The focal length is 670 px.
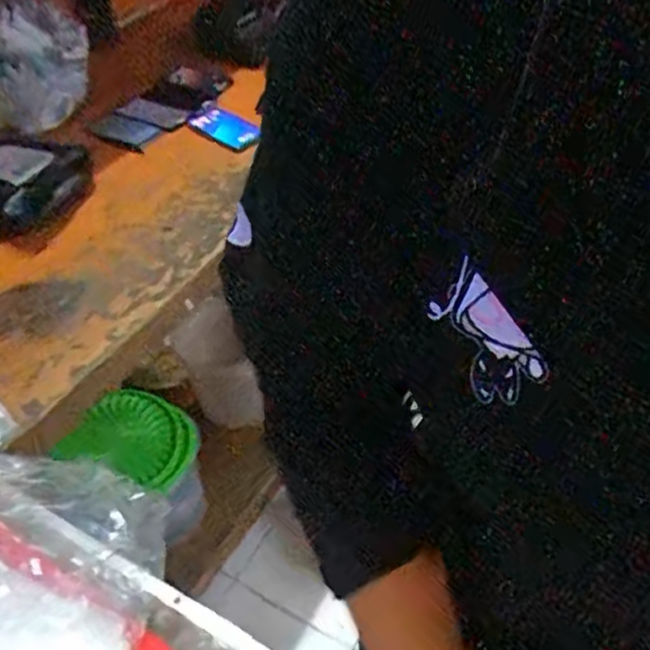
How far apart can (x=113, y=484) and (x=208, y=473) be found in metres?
0.609

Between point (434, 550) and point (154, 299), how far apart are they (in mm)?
680

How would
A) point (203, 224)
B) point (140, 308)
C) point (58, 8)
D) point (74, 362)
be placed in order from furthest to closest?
point (58, 8), point (203, 224), point (140, 308), point (74, 362)

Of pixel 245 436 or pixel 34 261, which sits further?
pixel 245 436

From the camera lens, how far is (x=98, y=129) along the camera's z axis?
4.382 feet

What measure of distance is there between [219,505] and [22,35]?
95.2cm

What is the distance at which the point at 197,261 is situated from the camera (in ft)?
3.413

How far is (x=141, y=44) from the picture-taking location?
1.462 m

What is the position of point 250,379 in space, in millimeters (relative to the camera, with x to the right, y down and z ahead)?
(-156, 114, 1402)

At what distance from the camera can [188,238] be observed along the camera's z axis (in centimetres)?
106.8

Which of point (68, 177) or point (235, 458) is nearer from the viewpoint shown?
point (68, 177)

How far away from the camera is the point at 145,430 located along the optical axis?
1196mm

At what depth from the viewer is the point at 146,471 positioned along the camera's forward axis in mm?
1197

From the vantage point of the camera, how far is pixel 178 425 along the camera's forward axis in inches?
50.42

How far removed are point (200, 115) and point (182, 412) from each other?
1.909 feet

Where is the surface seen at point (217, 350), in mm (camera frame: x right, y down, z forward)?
(-204, 48, 1273)

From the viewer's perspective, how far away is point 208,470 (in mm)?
1358

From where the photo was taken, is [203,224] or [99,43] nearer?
[203,224]

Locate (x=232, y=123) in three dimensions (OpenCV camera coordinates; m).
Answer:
(-0.178, -0.387, 1.290)

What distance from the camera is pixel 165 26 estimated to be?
1572 millimetres

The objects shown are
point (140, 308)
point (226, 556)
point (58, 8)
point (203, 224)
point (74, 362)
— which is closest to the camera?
point (74, 362)

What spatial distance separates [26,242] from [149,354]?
12.93 inches

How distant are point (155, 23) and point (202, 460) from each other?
99.2 centimetres
